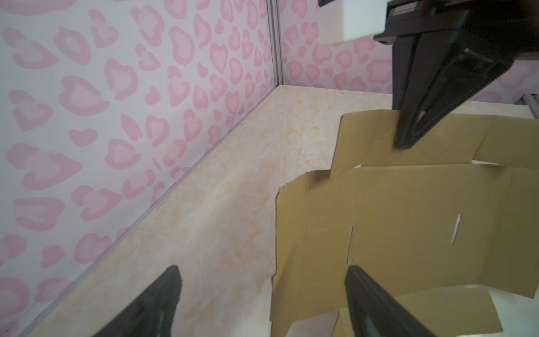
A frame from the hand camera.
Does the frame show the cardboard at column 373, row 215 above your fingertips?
yes

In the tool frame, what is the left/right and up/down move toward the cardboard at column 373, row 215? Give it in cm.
11.4 cm to the right, 3.7 cm down

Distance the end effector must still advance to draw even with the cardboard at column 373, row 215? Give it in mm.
around 86 mm

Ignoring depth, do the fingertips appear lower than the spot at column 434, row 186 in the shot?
yes

